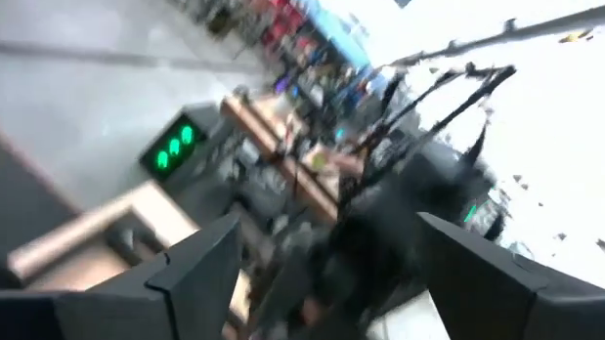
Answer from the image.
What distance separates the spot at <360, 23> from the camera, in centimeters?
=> 417.3 cm
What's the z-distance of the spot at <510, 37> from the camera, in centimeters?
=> 225.7 cm
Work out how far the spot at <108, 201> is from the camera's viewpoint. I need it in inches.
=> 64.1 in
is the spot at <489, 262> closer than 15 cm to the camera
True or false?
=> True
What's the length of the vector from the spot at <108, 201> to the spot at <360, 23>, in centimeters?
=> 373.6 cm
